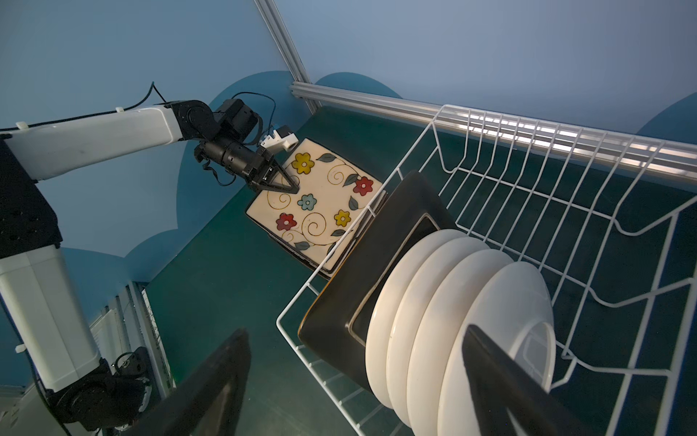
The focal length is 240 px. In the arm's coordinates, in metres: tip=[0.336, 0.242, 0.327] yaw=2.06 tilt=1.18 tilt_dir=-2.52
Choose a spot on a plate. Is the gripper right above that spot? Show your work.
Plate: pixel (422, 250)
Where the gripper would land: (407, 387)
Gap right in the picture ≈ 0.034 m
Gap up in the picture ≈ 0.103 m
Picture right, in the arm's axes = (cos(yaw), sin(yaw)) = (cos(2.06), sin(2.06)) = (-0.470, 0.883)
Picture up, in the arm's axes = (-sin(yaw), cos(yaw)) = (-0.883, -0.470)
Move = gap right * picture right + gap up * picture up = 0.034 * (-0.470, 0.883) + 0.103 * (-0.883, -0.470) = (-0.107, -0.018) m
Target = tip + move = (0.336, 0.242) + (-0.107, -0.018) = (0.229, 0.224) m
Distance to move = sqrt((-0.107)^2 + (-0.018)^2) = 0.109 m
Lined up (within 0.02 m)? 0.109 >= 0.02, so no
